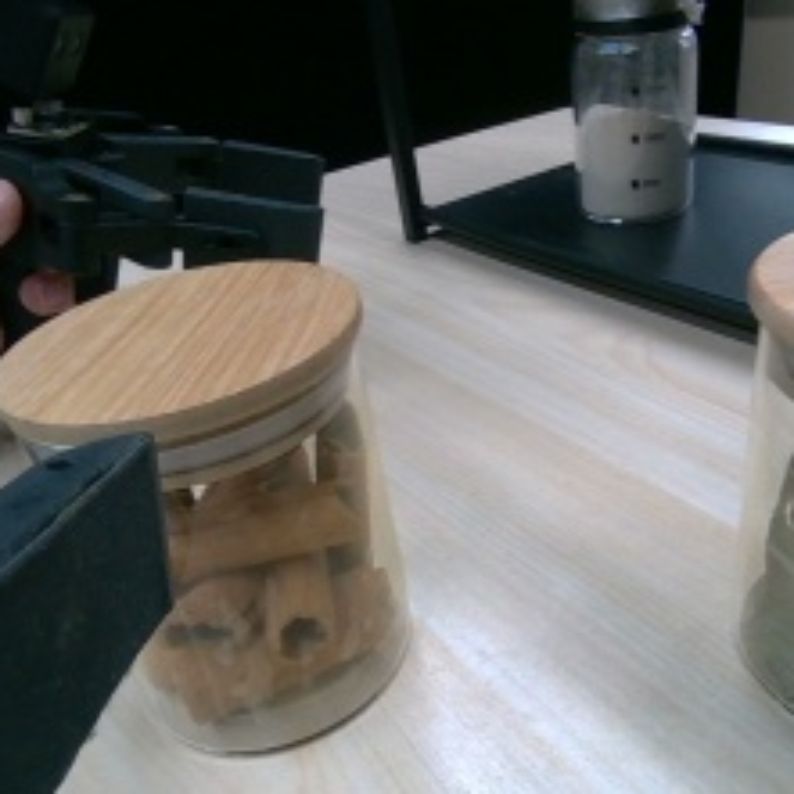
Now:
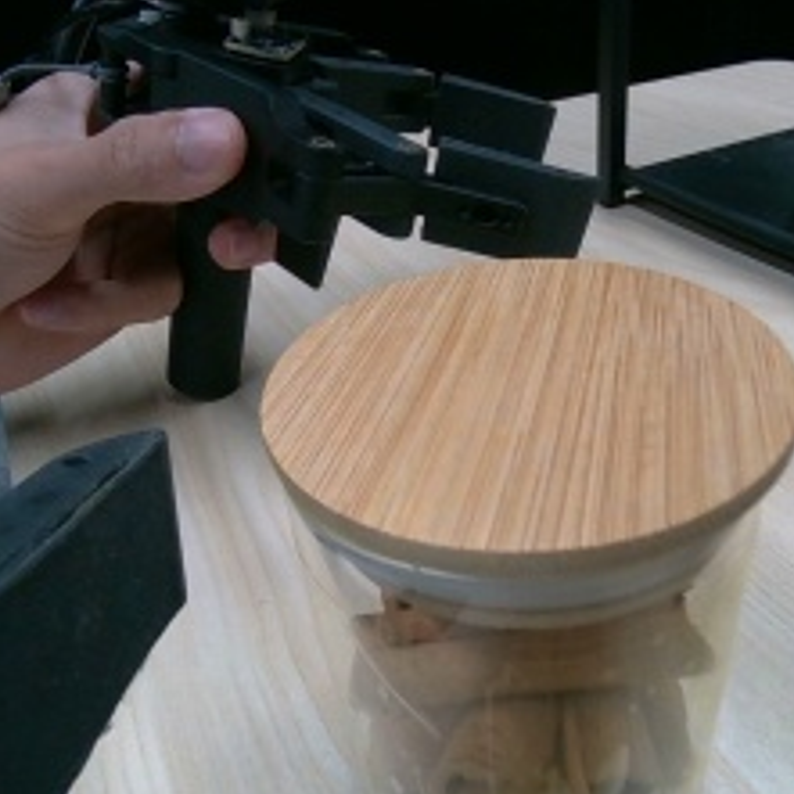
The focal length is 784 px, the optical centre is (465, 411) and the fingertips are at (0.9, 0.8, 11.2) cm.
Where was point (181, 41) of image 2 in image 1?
out of view
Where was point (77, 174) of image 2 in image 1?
out of view
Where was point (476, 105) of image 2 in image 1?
[254, 164]
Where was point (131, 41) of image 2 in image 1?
out of view
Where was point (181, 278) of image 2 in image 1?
[1, 326]
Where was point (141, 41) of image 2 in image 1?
out of view
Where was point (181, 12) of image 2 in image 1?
out of view
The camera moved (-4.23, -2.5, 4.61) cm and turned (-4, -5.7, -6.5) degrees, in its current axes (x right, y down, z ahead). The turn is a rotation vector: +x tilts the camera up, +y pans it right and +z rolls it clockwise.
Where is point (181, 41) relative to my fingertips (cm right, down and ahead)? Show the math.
Match in image 1: out of view, so can't triangulate
Estimated depth ≈ 20.1 cm
Right of the camera ≈ -7.4 cm
Down from the camera ≈ -9.6 cm
Offset = (right, down, depth) - fingertips = (-7.4, -9.6, 20.1) - (0.9, 0.8, 11.2) = (-8.3, -10.4, 8.9) cm
Between the fingers? no
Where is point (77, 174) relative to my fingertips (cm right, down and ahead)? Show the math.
Match in image 1: out of view, so can't triangulate
Estimated depth ≈ 18.3 cm
Right of the camera ≈ -9.2 cm
Down from the camera ≈ -5.6 cm
Offset = (right, down, depth) - fingertips = (-9.2, -5.6, 18.3) - (0.9, 0.8, 11.2) = (-10.1, -6.4, 7.1) cm
Between the fingers? no
